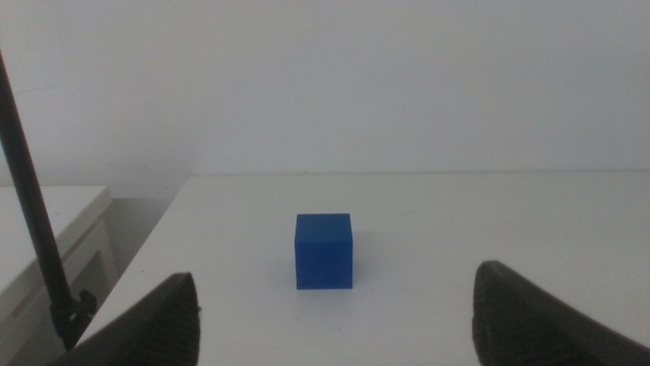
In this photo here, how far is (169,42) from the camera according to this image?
1.904ft

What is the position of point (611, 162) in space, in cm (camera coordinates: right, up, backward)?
(39.9, 2.8, -64.3)

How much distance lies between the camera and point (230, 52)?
584 mm

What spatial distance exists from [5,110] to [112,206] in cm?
31.7

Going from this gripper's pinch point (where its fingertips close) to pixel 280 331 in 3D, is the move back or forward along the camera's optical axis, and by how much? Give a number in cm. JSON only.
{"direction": "forward", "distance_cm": 25.7}

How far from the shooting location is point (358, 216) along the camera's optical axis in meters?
0.550

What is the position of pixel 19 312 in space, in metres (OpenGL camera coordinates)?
(-0.297, -0.127, -0.449)

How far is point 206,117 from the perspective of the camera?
2.041 feet

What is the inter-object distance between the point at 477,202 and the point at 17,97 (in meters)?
0.615

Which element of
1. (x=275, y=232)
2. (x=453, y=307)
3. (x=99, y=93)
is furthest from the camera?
(x=99, y=93)

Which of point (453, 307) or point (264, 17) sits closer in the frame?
point (453, 307)

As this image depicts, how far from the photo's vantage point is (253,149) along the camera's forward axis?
642mm

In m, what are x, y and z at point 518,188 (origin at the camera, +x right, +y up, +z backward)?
(0.253, -0.008, -0.604)

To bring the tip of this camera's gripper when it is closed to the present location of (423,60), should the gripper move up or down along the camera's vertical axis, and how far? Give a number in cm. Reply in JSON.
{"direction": "up", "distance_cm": 18.6}

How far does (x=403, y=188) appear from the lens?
2.012ft

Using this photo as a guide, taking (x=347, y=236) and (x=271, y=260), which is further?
(x=271, y=260)

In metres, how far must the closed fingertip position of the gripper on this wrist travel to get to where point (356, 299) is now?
0.302

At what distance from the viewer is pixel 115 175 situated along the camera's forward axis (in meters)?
0.661

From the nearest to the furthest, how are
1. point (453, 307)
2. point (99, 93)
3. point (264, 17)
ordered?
point (453, 307) < point (264, 17) < point (99, 93)

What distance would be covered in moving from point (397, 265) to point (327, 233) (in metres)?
0.090

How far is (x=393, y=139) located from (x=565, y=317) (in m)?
0.555

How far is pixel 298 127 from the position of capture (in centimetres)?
62.7

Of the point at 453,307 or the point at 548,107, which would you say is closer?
the point at 453,307

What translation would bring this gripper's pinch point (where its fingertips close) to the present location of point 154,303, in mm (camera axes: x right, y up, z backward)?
(-40, 6, 22)

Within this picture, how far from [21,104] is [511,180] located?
2.185 feet

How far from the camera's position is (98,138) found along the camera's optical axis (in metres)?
0.638

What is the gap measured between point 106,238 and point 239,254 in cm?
26.7
